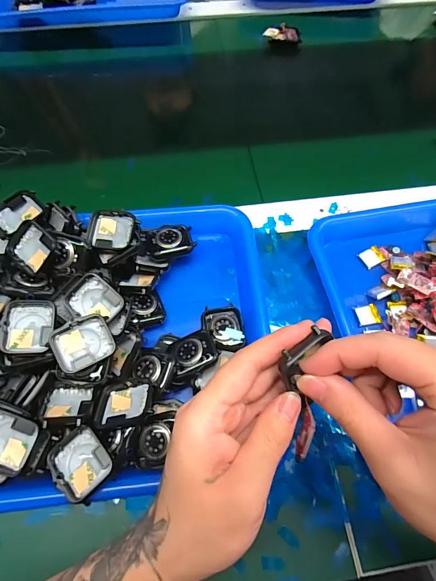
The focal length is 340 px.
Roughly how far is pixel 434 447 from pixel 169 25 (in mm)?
680

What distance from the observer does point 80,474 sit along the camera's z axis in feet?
0.803

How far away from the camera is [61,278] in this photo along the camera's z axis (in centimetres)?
30.4

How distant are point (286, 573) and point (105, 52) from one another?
0.731 metres

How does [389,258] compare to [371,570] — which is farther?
[389,258]

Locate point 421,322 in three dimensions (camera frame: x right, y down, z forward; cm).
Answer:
(18.5, 2.9, 31.3)

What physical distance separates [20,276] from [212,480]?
0.228 m

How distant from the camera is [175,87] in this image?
1.029m

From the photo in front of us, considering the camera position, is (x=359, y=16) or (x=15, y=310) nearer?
(x=15, y=310)

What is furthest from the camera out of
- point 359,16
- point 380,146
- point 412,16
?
point 412,16

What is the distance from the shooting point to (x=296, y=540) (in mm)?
259

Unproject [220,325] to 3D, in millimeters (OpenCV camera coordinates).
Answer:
(2, 31, 312)

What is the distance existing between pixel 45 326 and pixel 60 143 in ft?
2.475

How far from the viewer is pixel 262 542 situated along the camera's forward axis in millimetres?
259

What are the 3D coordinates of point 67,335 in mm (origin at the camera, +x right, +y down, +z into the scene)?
(-118, 35, 270)

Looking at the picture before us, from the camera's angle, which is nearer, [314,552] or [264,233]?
[314,552]

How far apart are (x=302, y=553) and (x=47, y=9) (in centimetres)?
73.2

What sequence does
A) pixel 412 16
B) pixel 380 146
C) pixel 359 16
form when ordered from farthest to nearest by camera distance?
pixel 412 16 > pixel 359 16 > pixel 380 146

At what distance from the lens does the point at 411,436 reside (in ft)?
0.526

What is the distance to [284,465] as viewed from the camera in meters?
0.278

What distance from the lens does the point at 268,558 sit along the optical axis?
254 mm

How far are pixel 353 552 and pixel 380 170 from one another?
436 mm

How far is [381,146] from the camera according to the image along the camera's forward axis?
0.459 meters
